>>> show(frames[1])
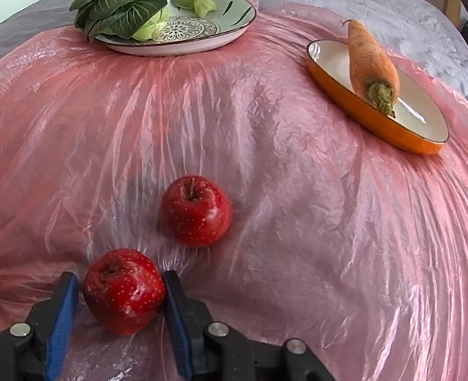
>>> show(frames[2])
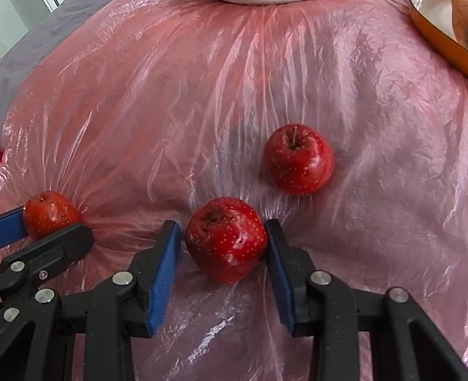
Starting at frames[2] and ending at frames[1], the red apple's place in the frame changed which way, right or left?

left

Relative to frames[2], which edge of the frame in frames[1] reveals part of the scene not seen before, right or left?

right

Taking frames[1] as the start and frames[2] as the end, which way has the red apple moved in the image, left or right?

right

